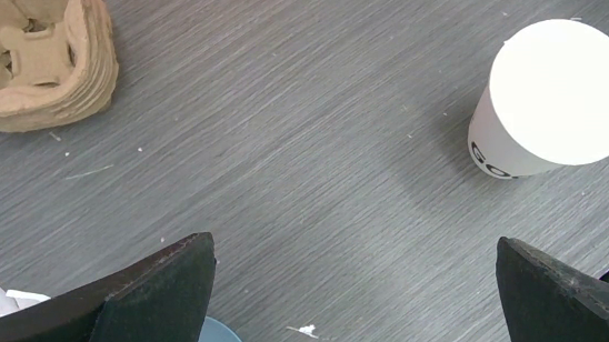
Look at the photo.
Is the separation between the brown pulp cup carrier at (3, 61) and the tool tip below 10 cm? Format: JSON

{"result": false}

